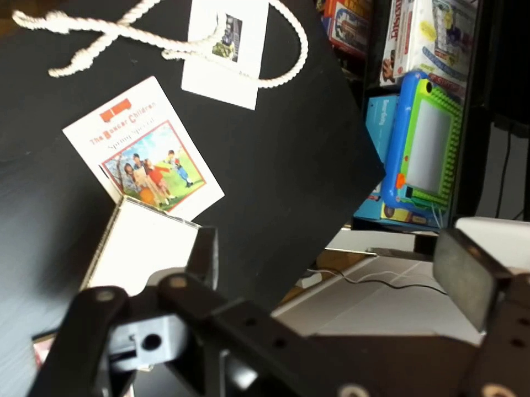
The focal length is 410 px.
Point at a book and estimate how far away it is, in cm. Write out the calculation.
Pixel: (128, 138)
Opposite edges: (103, 187), (189, 136)
Span in the image = √((189 - 103)² + (187 - 136)²) = 100 px
Real span ≈ 13.7 cm
Depth = focal length × real span / span in the image = 410 × 13.7 / 100 = 56.2 cm
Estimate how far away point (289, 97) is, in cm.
68.3
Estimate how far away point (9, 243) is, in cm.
46.5
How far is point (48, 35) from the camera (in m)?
0.461
